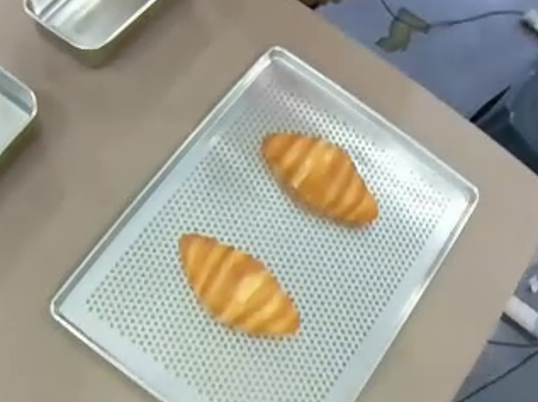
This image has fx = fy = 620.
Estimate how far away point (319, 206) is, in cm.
65.5
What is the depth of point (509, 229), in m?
0.700
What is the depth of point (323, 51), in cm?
72.7
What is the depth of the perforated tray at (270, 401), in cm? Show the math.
Actual span ≈ 30.5 cm
Opposite edges: (157, 177), (388, 343)
Span in pixels = √((388 − 157)² + (343 − 177)²) = 284 px
Distance = focal length × actual span / span in pixels = 620 × 30.5 / 284 = 66.6 cm
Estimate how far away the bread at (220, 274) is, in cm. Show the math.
Actual span ≈ 14.1 cm
Opposite edges: (182, 236), (282, 335)
Span in pixels = √((282 − 182)² + (335 − 236)²) = 141 px
Distance = focal length × actual span / span in pixels = 620 × 14.1 / 141 = 62.0 cm
